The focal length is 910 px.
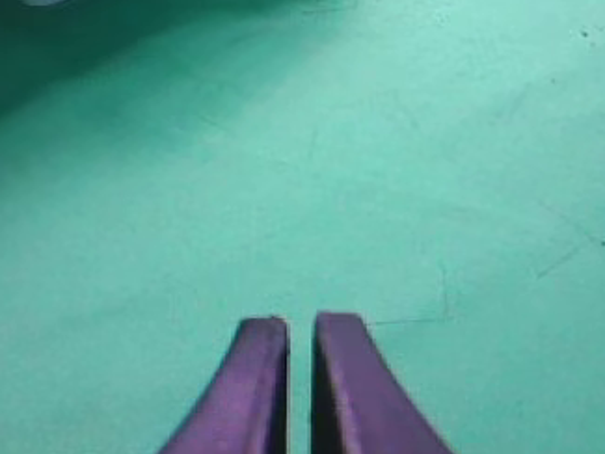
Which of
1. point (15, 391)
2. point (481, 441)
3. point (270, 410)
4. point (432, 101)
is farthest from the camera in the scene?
point (432, 101)

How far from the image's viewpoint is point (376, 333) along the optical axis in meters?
0.332

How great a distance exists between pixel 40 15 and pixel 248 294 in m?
0.276

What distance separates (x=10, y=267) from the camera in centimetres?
38.9

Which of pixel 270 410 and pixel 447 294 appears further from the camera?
pixel 447 294

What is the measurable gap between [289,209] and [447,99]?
9.5 cm

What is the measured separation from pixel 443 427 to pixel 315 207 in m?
0.115

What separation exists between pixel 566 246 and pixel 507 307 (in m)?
0.037

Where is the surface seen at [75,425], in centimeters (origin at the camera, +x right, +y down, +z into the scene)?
(-8.0, 6.9, 32.8)

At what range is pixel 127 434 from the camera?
12.66 inches

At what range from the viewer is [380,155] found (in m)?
0.399

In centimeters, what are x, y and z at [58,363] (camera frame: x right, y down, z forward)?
(-9.1, 5.1, 34.9)

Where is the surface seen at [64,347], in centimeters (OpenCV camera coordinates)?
(-9.1, 4.5, 35.3)

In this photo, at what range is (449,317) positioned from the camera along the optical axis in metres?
0.332

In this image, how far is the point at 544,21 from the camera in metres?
0.450

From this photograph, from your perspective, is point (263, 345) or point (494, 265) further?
point (494, 265)

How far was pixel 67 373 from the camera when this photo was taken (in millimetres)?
344

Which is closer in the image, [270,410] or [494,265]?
[270,410]

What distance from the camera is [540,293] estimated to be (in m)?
0.333

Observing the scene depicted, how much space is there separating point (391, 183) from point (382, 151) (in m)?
0.021

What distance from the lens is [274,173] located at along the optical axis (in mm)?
402

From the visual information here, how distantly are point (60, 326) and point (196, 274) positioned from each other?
0.056 m

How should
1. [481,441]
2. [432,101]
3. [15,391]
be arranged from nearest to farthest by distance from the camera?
[481,441]
[15,391]
[432,101]
